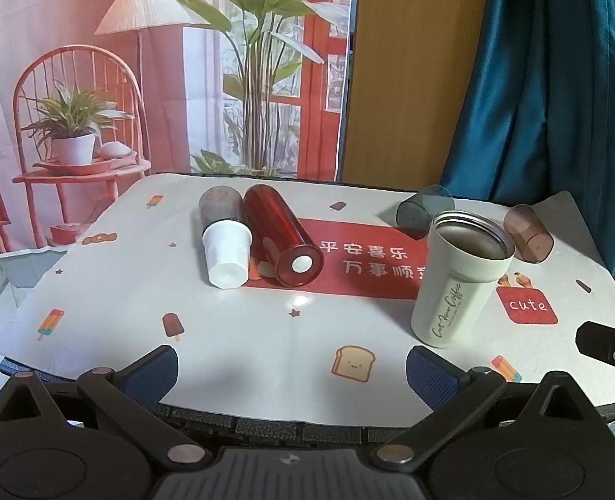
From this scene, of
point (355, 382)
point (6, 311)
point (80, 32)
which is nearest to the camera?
point (355, 382)

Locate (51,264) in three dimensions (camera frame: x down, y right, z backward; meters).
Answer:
(0.041, -0.867, -0.978)

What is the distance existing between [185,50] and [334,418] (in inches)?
31.57

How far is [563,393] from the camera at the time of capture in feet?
0.24

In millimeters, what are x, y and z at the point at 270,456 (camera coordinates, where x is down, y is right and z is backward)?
(38, -7, -58)

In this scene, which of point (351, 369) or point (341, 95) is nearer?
point (351, 369)

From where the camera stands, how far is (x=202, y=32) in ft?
2.24

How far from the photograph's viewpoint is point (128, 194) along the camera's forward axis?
63.7 centimetres

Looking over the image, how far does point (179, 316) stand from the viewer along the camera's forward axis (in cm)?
38.7

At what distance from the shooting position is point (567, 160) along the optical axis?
55.0 cm

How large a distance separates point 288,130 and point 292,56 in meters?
0.19

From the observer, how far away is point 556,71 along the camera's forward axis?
457mm

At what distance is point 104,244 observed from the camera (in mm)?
491

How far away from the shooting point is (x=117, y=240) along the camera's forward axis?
500 millimetres

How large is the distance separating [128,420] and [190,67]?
84.9cm

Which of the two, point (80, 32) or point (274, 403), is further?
point (80, 32)

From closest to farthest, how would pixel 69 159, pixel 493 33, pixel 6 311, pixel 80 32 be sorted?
pixel 493 33, pixel 80 32, pixel 69 159, pixel 6 311

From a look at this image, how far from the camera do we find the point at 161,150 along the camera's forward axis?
846mm

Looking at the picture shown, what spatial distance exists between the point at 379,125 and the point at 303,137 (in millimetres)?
197

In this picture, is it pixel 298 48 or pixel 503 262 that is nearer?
pixel 503 262

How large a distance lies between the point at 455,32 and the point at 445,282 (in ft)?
1.80

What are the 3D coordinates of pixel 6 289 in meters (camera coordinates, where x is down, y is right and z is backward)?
(0.139, -1.158, -1.002)

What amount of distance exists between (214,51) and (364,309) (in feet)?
2.20
